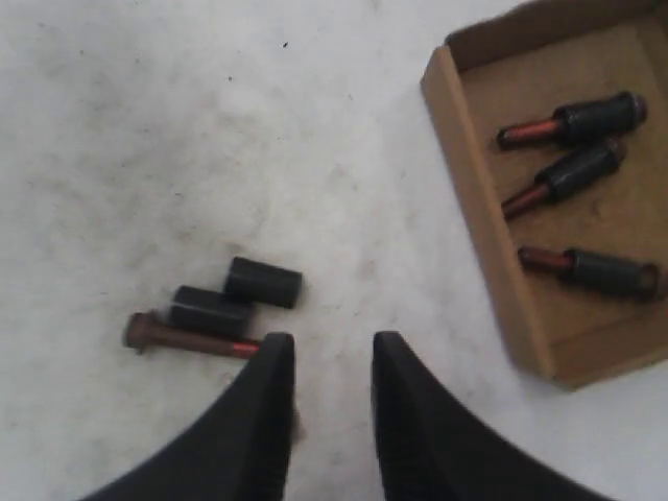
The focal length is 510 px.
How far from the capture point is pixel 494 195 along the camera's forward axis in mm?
232

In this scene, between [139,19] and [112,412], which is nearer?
[112,412]

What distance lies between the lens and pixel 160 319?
249 millimetres

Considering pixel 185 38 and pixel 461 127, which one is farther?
pixel 185 38

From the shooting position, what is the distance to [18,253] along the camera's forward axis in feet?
0.839

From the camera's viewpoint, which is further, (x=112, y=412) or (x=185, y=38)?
(x=185, y=38)

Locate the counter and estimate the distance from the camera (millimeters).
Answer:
[156, 125], 269 millimeters

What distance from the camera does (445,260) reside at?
0.261 metres

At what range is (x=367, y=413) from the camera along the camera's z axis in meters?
0.249

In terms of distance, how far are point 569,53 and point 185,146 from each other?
8.26 inches

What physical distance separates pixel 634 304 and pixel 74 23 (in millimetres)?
327

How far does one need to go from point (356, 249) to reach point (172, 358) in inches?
4.10

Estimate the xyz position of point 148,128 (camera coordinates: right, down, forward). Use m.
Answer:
(-0.097, -0.051, 0.269)

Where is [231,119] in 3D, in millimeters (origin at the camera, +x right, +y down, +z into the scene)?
(-55, -57, 270)

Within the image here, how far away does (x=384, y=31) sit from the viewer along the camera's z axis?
0.918ft

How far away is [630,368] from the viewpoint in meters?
0.221

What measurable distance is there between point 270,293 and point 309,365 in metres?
0.041

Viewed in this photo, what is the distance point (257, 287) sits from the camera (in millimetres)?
241
